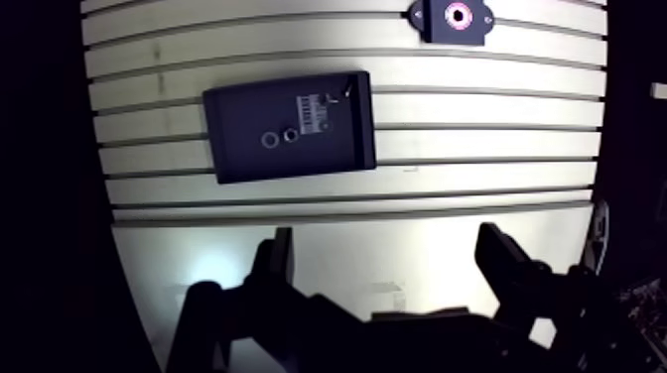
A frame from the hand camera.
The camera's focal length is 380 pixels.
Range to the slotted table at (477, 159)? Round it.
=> 52 cm
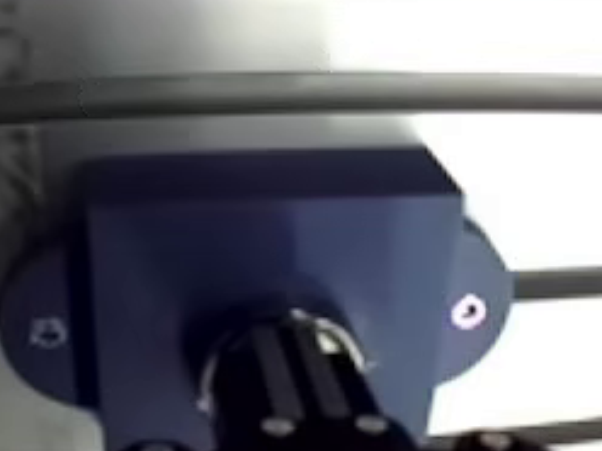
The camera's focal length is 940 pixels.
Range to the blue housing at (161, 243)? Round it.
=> 18 cm
